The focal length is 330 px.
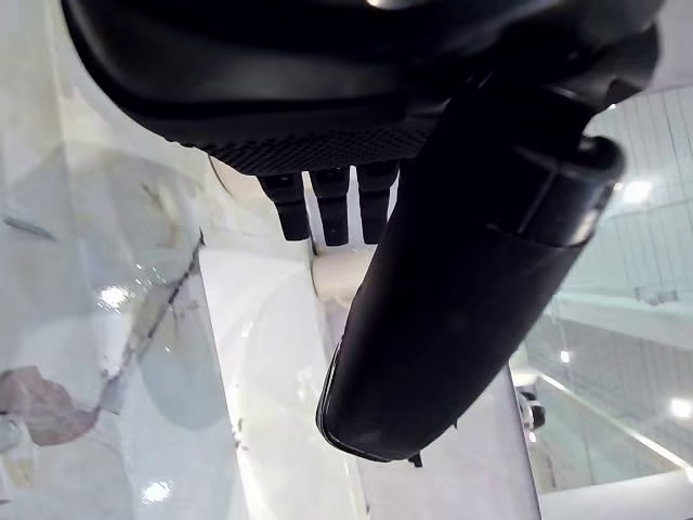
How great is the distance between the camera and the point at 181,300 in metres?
0.19

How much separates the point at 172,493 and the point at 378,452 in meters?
0.13

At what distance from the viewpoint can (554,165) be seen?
4.3 cm

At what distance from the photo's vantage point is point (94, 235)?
139mm

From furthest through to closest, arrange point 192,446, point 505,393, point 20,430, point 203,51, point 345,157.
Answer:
1. point 505,393
2. point 192,446
3. point 20,430
4. point 345,157
5. point 203,51

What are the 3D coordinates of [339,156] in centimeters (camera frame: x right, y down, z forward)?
(-0.5, -2.6, 7.2)

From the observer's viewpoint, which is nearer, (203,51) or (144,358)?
(203,51)

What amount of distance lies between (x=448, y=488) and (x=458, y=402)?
2.171ft

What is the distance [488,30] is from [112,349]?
16.6cm

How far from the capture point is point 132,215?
16.2 cm

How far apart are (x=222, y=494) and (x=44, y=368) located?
12.5 cm

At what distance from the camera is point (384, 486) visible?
62.0cm

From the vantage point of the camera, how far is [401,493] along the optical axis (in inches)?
24.23

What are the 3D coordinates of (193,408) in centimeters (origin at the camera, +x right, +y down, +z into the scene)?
(-9.3, 7.3, 18.0)

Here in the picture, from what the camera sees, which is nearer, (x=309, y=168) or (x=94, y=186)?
(x=309, y=168)

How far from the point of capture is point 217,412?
7.96 inches

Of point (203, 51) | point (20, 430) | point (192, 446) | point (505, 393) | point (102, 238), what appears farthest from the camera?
point (505, 393)

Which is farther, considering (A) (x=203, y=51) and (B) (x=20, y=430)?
(B) (x=20, y=430)

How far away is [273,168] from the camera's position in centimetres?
7.6

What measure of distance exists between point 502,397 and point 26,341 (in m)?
0.64

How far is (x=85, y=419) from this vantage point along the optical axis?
12.2 centimetres

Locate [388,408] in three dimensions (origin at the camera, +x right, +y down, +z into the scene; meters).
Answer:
(0.005, 0.030, 0.073)

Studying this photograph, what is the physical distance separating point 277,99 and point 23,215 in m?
0.13
